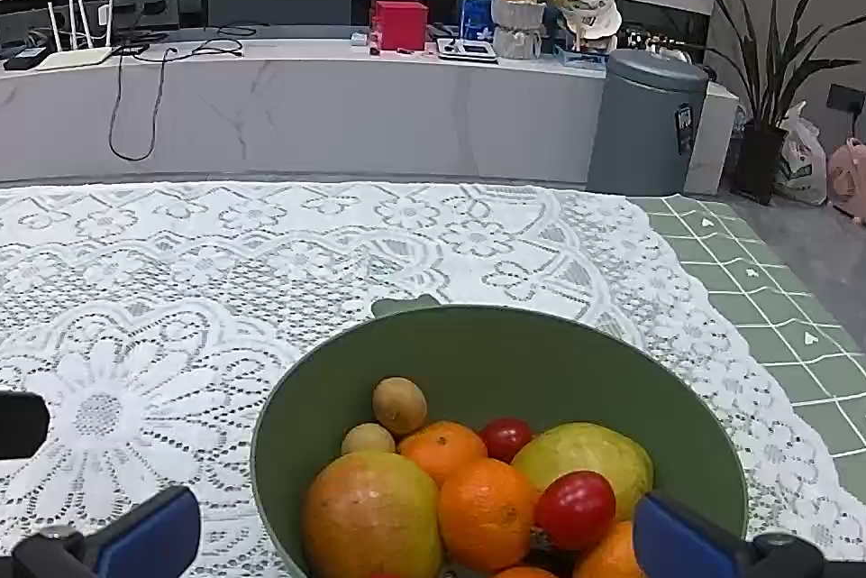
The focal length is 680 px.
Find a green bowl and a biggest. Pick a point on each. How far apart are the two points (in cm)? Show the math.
Green bowl: at (691, 413), depth ≈ 28.8 cm
Biggest: at (370, 520), depth ≈ 25.8 cm
Offset in the image plane ≈ 14.7 cm
Depth offset = 28.8 - 25.8 = 3.0 cm
Total distance = √(offset in the image plane² + depth offset²) = √(14.7² + 3.0²) = 15.0 cm
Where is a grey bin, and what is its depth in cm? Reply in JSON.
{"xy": [651, 124], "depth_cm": 143.1}
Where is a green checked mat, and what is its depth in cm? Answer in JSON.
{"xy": [817, 341], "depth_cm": 48.0}
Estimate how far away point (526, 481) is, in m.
0.271
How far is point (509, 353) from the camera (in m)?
0.338
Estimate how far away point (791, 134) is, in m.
1.760
